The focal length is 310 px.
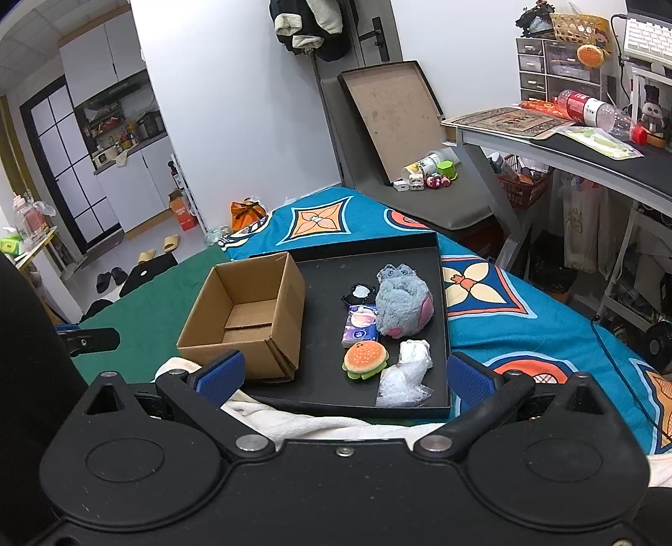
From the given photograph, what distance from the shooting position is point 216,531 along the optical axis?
1.28 inches

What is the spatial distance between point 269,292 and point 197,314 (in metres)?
0.14

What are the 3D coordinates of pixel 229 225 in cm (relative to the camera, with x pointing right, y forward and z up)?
(-67.8, 174.1, 30.3)

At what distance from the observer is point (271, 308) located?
1.789ft

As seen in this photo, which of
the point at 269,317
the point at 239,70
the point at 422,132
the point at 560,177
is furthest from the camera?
the point at 239,70

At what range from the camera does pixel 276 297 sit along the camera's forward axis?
56.2 cm

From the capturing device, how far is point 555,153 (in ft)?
1.12

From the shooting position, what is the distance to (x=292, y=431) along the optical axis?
12.85 inches

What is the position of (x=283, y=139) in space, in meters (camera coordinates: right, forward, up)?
(-0.358, 1.678, 0.797)

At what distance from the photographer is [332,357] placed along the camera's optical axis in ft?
1.48

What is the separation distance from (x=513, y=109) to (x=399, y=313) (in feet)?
1.74

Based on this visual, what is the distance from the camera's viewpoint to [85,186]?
2.27m

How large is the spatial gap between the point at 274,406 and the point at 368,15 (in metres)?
1.42

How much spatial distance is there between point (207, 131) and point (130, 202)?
145.8 centimetres

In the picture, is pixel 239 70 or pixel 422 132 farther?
pixel 239 70

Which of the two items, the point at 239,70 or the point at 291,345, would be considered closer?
the point at 291,345

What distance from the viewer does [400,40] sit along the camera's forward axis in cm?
94.4

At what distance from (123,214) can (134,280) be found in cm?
154.1

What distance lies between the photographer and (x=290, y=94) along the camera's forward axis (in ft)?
5.12

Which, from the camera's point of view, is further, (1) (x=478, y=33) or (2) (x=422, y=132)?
(2) (x=422, y=132)

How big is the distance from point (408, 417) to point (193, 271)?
25.91 inches

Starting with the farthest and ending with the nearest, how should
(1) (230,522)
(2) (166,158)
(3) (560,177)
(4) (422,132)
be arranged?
(2) (166,158), (4) (422,132), (3) (560,177), (1) (230,522)

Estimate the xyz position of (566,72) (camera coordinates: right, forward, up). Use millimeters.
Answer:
(480, 440, 444)
